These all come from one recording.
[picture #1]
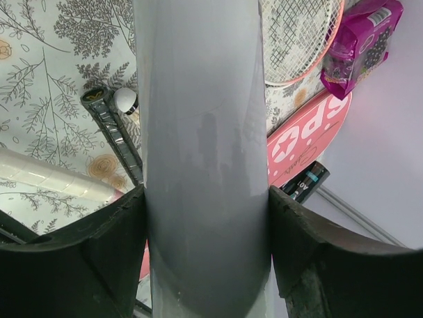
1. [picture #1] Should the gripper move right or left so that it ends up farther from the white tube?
right
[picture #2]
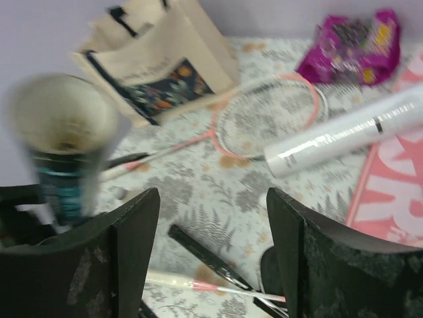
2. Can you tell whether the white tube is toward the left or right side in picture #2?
right
